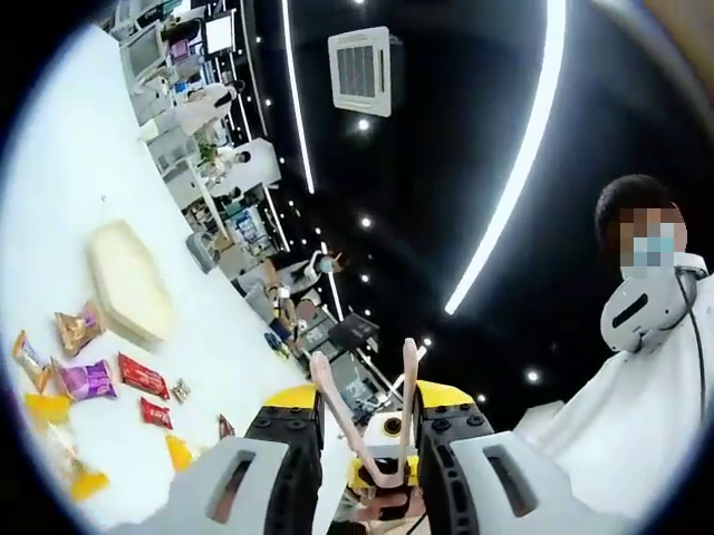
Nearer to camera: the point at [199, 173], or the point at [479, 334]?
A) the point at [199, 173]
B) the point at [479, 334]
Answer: A) the point at [199, 173]
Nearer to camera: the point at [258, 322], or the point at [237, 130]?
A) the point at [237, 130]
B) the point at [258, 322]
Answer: B) the point at [258, 322]
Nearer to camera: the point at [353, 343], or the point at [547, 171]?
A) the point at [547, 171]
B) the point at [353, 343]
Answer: A) the point at [547, 171]
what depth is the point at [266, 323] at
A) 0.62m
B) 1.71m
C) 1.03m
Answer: B) 1.71m
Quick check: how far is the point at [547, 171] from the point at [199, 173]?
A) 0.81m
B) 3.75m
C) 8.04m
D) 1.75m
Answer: B) 3.75m
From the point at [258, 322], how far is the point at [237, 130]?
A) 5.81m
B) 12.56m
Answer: A) 5.81m
